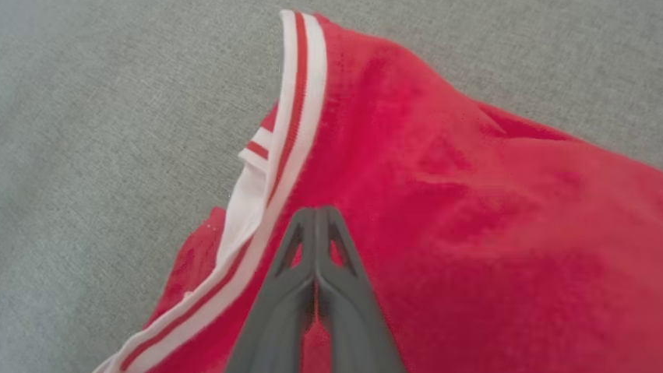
Depth ordering question: the surface at (654, 29) in front of the surface at (98, 192) relative to the camera?
yes

Depth ordering question: the surface at (52, 221) in front of the surface at (614, 98) relative to the camera?
no

Depth ordering question: the surface at (131, 107) in front of the surface at (93, 248) relative to the camera?
no

How far off is the surface at (337, 151) from whoever took this picture? Tell me briefly.
Roughly 14 centimeters.

Estimate the true distance between the surface at (93, 248) and the surface at (131, 107). Tell me briefly.
My estimate is 8 centimeters.

